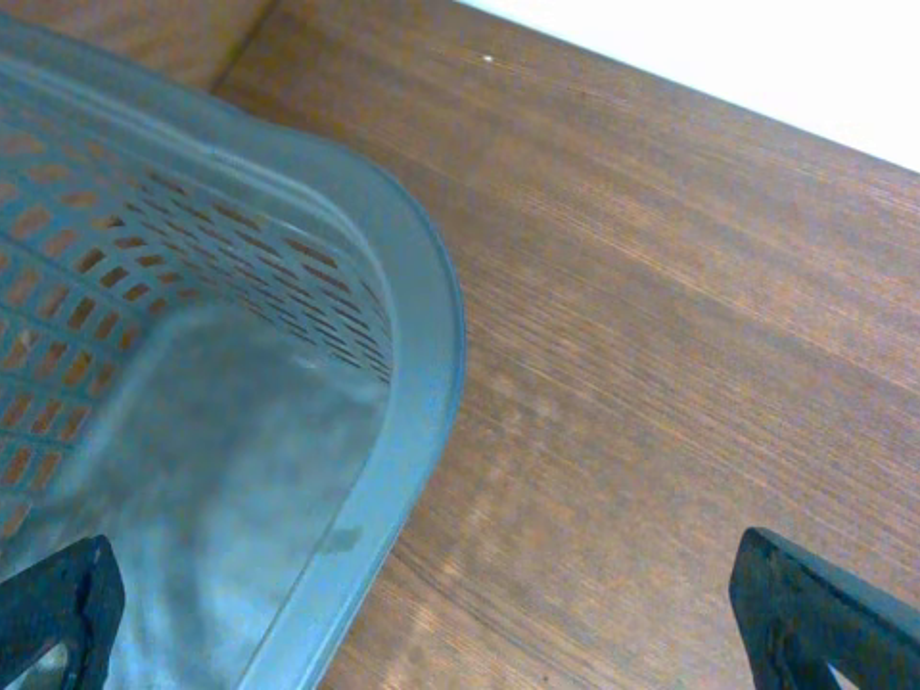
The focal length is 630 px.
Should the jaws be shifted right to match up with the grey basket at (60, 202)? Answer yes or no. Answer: No.
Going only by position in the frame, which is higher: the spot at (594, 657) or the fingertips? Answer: The fingertips.
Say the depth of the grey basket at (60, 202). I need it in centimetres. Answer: 34.7 cm.
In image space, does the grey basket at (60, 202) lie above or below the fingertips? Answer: Above.
